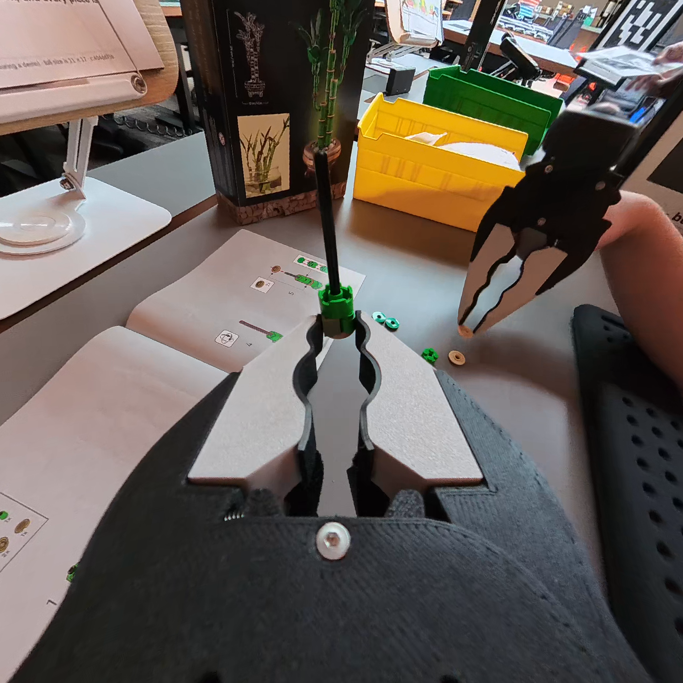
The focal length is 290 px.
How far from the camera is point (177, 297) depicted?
284 millimetres

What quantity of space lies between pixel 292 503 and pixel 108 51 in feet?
1.260

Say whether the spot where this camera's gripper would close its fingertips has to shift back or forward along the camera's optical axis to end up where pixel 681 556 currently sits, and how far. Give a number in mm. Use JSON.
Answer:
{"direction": "forward", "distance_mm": 47}

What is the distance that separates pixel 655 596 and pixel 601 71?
5.964 feet

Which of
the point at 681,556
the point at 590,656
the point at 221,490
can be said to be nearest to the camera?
the point at 590,656

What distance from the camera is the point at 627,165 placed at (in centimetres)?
47.0

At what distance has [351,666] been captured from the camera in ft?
0.124

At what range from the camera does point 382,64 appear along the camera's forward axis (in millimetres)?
1083

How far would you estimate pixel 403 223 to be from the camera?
0.457 m

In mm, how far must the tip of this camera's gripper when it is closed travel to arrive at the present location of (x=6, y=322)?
304

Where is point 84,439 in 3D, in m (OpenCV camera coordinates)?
(-0.178, 0.068, 0.199)

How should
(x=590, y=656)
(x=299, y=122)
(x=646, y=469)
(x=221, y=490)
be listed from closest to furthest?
(x=590, y=656) → (x=221, y=490) → (x=646, y=469) → (x=299, y=122)

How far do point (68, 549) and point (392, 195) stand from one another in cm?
51.6

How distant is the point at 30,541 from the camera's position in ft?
0.541

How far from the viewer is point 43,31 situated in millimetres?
202

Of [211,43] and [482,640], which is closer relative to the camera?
[482,640]

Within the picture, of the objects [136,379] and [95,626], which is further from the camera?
[136,379]

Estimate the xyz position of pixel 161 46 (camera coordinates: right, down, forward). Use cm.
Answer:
(-17.1, -27.9, 27.1)

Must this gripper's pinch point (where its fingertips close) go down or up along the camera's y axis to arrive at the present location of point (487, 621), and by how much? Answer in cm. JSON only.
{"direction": "down", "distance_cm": 5.5}

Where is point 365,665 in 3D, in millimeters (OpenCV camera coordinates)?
(3, 43, 38)

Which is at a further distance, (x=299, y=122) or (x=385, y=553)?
(x=299, y=122)

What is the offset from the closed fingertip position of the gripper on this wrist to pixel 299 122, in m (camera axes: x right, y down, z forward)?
(-0.049, -0.245, 0.187)

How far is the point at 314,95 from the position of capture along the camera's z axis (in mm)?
331

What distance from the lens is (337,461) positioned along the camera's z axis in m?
0.221

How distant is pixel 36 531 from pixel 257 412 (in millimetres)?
200

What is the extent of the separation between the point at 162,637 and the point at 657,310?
17.00 inches

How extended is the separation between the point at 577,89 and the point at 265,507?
2426mm
